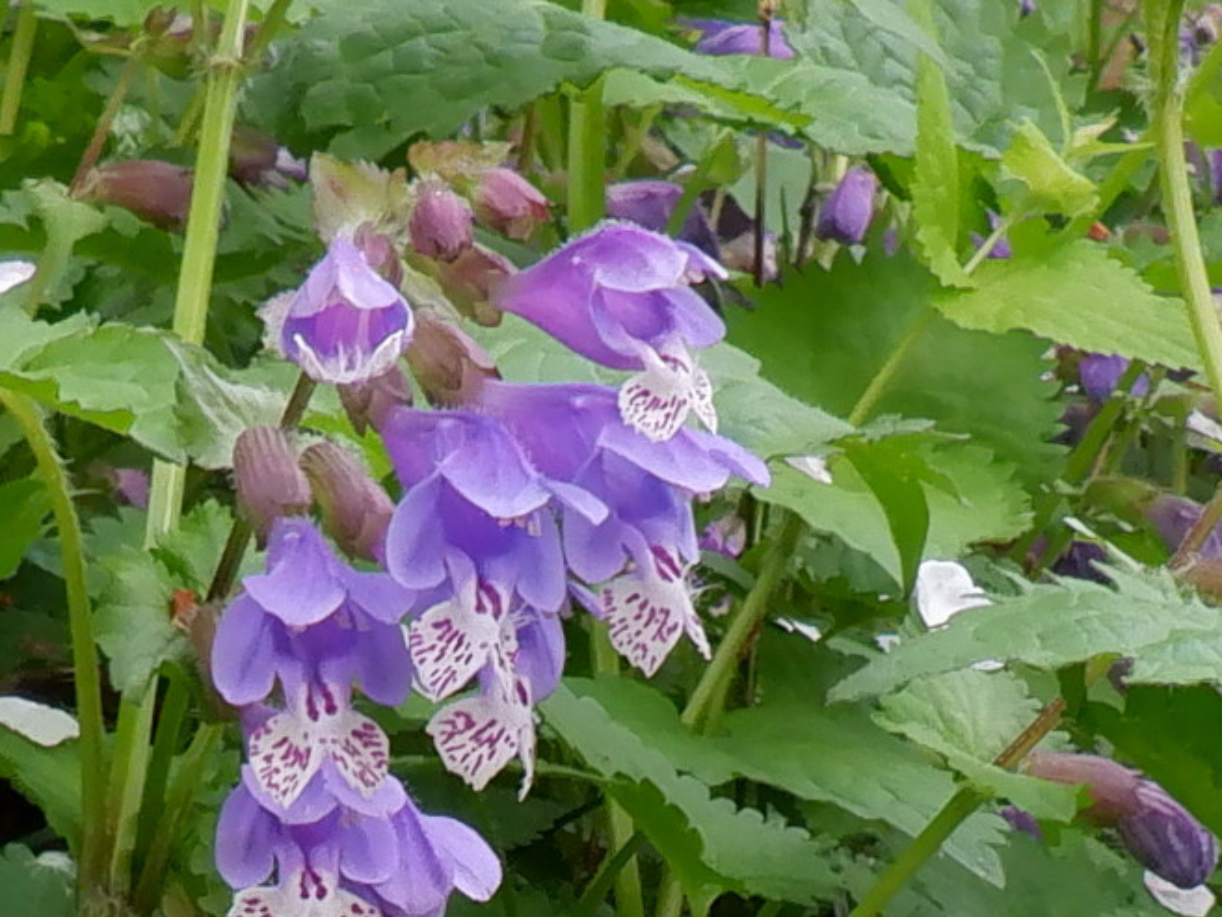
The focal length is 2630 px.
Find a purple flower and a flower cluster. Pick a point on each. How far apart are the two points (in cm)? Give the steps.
Purple flower: at (633, 506), depth ≈ 25.8 cm
Flower cluster: at (449, 553), depth ≈ 25.0 cm
Gap across the image ≈ 1.9 cm
Depth gap = 25.8 - 25.0 = 0.8 cm
Distance = sqrt(gap across the image^2 + depth gap^2) = sqrt(1.9^2 + 0.8^2) = 2.1 cm
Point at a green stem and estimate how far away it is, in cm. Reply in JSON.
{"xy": [79, 629], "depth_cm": 28.5}
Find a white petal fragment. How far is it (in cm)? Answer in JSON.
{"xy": [26, 718], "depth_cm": 32.5}
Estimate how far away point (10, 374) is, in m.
0.249
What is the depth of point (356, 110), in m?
0.328
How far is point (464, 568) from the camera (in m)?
0.249
